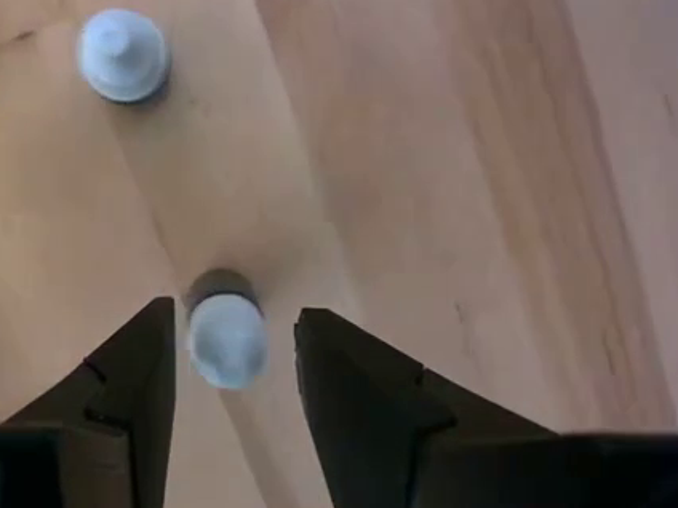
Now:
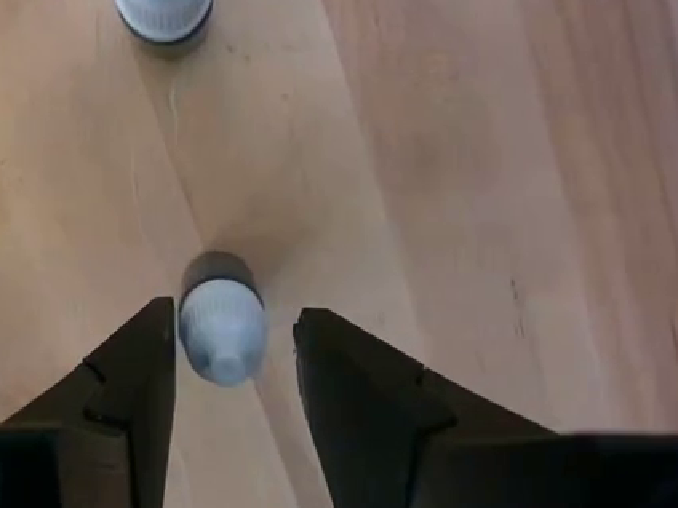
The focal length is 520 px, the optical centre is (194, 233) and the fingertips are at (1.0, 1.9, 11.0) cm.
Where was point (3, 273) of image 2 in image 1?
out of view
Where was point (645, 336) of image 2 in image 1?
[582, 350]
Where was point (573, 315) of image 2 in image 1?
[516, 333]
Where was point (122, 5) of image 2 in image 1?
[88, 75]
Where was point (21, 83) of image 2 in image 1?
[6, 136]
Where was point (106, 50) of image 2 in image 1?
[81, 105]
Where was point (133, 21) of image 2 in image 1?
[99, 88]
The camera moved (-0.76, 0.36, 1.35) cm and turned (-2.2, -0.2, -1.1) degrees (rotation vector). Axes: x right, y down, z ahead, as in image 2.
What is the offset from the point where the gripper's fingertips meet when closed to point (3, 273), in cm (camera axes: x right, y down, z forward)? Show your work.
In image 1: out of view, so can't triangulate
Estimated depth ~ 13.3 cm
Right of the camera = (x - centre x) * depth / focal length = (3 - 194) * 13.3 / 520 = -4.9 cm
Down from the camera = (y - centre y) * depth / focal length = (273 - 233) * 13.3 / 520 = 1.0 cm
From the fingertips = (right, down, depth) - fingertips = (-4.9, 1.0, 13.3) - (1.0, 1.9, 11.0) = (-5.9, -0.9, 2.3) cm
Would closing now pinch that exact spot? no
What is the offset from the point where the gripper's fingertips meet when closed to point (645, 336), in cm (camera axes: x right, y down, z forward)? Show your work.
In image 1: (582, 350)
Lens distortion: small
With the camera's turn undone = (582, 350) rotated by (2.2, 0.2, 1.1) degrees = (580, 337)
Shift in x = 580 - 645 = -65 px
Pixels from centre = 580 - 194 = 386 px
Depth = (focal length * move right - pixels from centre * move ahead) / shift = (520 * (-0.76) - 386 * 1.35) / (-65) = (-395.2 - 521.1) / (-65) = -916.3 / (-65) = 14.1 cm
Right of the camera ~ 12.4 cm
Down from the camera ~ 2.8 cm
From the fingertips = (right, down, depth) - fingertips = (12.4, 2.8, 14.1) - (1.0, 1.9, 11.0) = (11.4, 0.9, 3.1) cm
Would closing now pinch that exact spot? no
